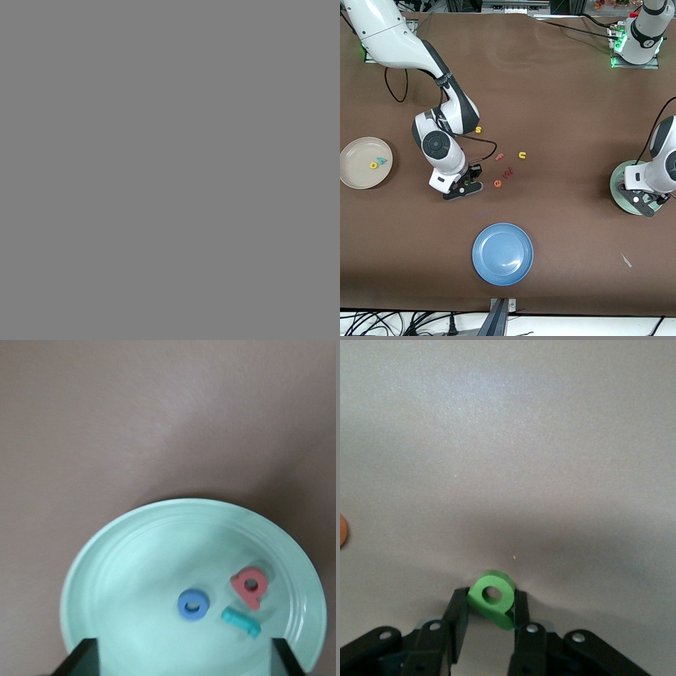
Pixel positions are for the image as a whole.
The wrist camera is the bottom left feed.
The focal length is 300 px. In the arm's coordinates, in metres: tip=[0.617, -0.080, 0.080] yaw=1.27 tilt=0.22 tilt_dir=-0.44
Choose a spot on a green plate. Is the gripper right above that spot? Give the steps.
Green plate: pixel (124, 573)
Spot straight below the gripper: (194, 580)
Error right in the image ≈ -0.055 m
Error up in the image ≈ 0.007 m
Image right, in the arm's axes = (cos(yaw), sin(yaw)) = (cos(1.27), sin(1.27)) = (0.296, 0.955)
Image up, in the arm's axes = (-sin(yaw), cos(yaw)) = (-0.955, 0.296)
Move = error right × image right + error up × image up = -0.055 × (0.296, 0.955) + 0.007 × (-0.955, 0.296) = (-0.023, -0.050) m
Goal = tip + move = (0.617, -0.080) + (-0.023, -0.050) = (0.594, -0.130) m
Length of the move = √((-0.023)² + (-0.050)²) = 0.055 m
Lined up (within 0.02 m)? 0.055 ≥ 0.02, so no
